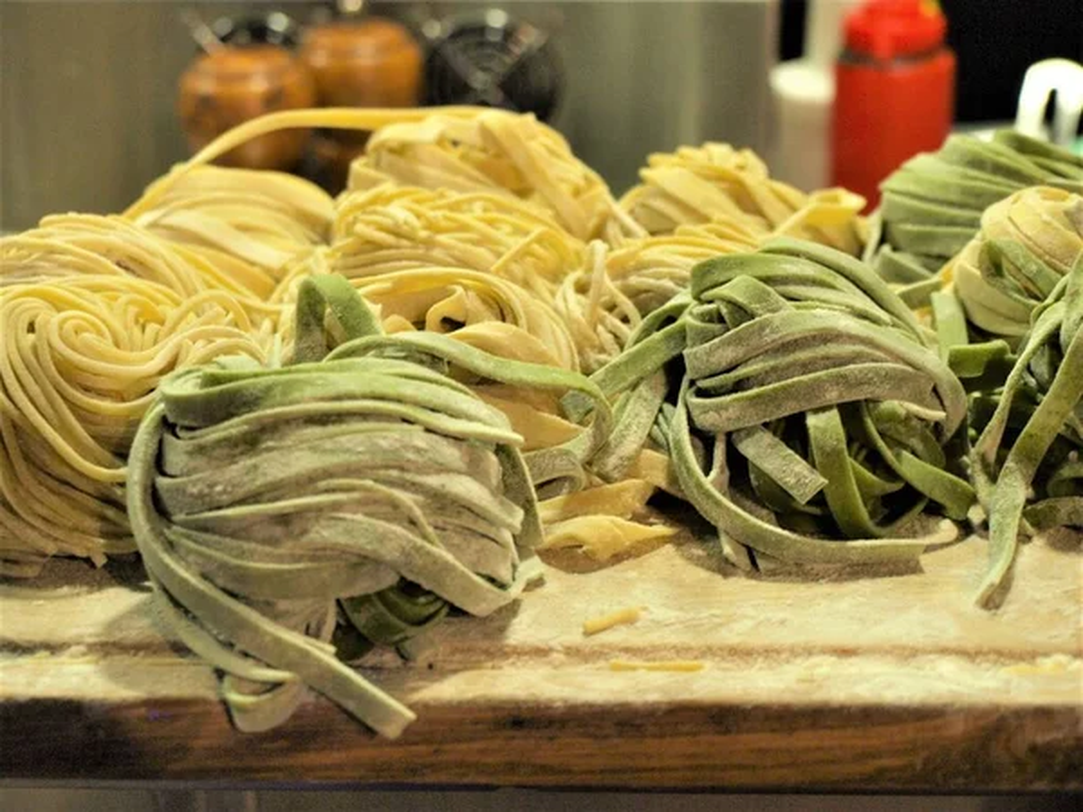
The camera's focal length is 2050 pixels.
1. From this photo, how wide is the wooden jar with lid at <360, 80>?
7.3 centimetres
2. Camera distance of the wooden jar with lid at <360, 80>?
118.0 centimetres
